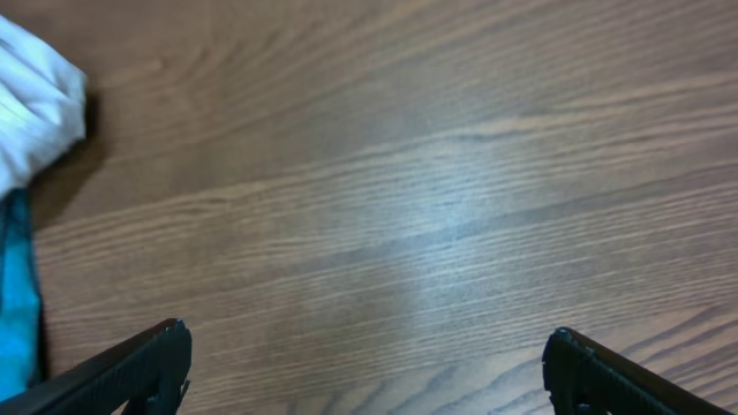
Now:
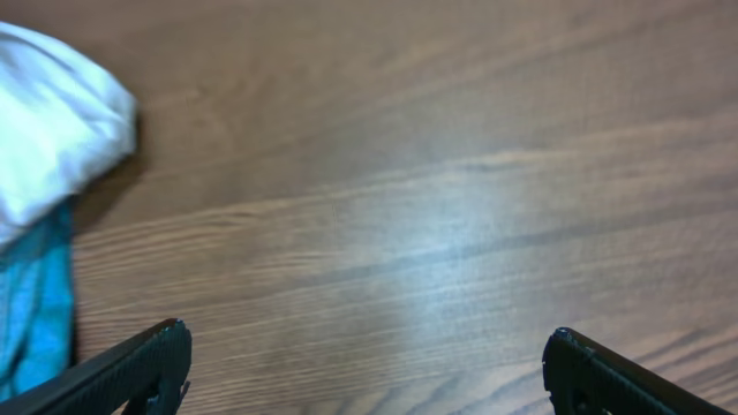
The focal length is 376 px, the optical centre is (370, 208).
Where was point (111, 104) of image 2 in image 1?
[56, 82]
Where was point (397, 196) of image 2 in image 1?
[383, 173]
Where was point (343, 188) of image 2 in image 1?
[323, 166]
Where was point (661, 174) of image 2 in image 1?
[675, 137]
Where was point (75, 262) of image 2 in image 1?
[38, 259]
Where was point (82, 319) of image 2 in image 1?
[50, 320]
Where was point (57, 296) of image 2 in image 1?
[21, 297]
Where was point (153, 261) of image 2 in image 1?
[122, 254]
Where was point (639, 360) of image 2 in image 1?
[648, 343]
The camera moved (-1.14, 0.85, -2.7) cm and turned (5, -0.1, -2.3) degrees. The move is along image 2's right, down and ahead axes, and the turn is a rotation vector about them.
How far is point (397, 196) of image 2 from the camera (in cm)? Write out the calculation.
Same point in image 1: (383, 173)
Lens distortion: small
Corrected for the turn = (383, 173) rotated by (-5, 0.1, 2.3) degrees = (384, 206)
Parallax in x = 384 - 397 = -13 px
Pixels from centre = 384 - 370 = 14 px
Depth = (focal length · move right - pixels from centre · move ahead) / parallax = (376 · (-1.14) - 14 · (-2.7)) / (-13) = (-428.64 - (-37.8)) / (-13) = -390.84 / (-13) = 30.1 cm
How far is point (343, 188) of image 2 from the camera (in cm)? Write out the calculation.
Same point in image 1: (323, 166)
Lens distortion: small
Corrected for the turn = (323, 166) rotated by (-5, 0.1, 2.3) degrees = (325, 197)
Parallax in x = 325 - 343 = -18 px
Pixels from centre = 325 - 370 = -45 px
Depth = (focal length · move right - pixels from centre · move ahead) / parallax = (376 · (-1.14) - (-45) · (-2.7)) / (-18) = (-428.64 - 121.5) / (-18) = -550.14 / (-18) = 30.6 cm
